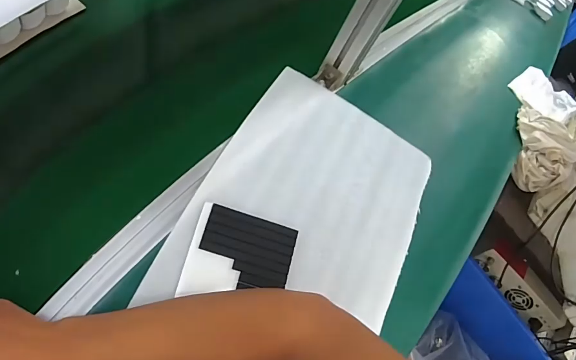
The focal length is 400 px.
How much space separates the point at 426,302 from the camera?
454 millimetres

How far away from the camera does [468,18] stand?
88.0 centimetres

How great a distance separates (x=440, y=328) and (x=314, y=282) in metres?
0.494

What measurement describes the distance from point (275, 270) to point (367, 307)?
115mm

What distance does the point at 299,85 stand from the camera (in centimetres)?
55.2

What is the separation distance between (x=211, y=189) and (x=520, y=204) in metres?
0.591

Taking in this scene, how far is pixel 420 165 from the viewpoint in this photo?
0.557 meters

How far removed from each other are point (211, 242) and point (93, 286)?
0.447 feet

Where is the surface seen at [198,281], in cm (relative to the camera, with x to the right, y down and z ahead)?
(-9.3, 10.3, 39.4)

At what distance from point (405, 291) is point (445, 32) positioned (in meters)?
0.619

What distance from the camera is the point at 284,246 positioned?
435 millimetres

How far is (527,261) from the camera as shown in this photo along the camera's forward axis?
2.175 feet

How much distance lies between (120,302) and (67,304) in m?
0.060

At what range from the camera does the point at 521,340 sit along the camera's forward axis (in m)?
0.762

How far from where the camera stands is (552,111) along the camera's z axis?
77.3cm

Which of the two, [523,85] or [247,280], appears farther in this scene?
[523,85]

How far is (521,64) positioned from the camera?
87.5 cm

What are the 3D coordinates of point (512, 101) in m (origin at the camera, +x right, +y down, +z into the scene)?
(0.485, -0.195, 0.764)

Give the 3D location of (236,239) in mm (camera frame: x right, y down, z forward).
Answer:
(-56, 65, 426)
